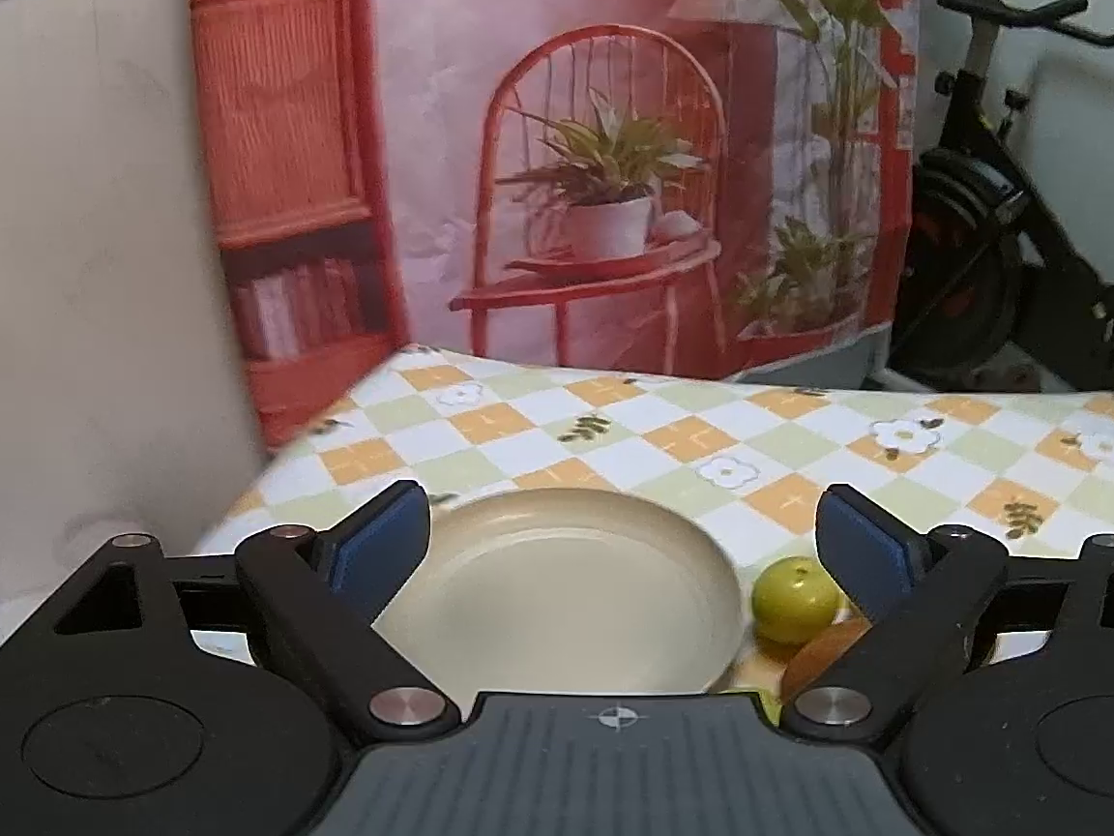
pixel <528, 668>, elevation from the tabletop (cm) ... 0.0
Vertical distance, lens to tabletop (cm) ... 28.5
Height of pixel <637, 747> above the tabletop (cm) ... 23.0
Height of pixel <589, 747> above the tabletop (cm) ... 23.0
